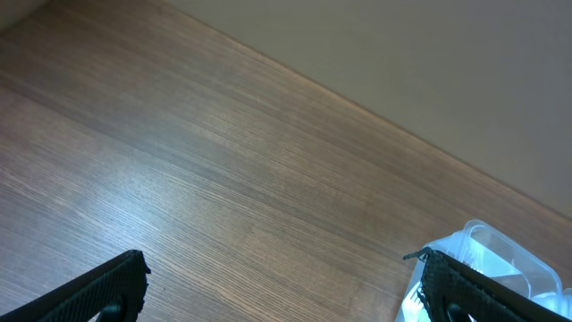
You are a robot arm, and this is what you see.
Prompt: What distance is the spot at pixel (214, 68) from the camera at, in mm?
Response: About 493 millimetres.

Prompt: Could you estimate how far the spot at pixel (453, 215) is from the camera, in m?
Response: About 0.474 metres.

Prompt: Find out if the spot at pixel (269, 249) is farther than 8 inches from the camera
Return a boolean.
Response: True

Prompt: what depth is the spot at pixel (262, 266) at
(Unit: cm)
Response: About 37.5 centimetres.

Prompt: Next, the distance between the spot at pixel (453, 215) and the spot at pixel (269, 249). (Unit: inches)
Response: About 12.3 inches.

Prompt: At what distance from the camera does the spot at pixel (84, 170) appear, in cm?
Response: About 37.7 centimetres.

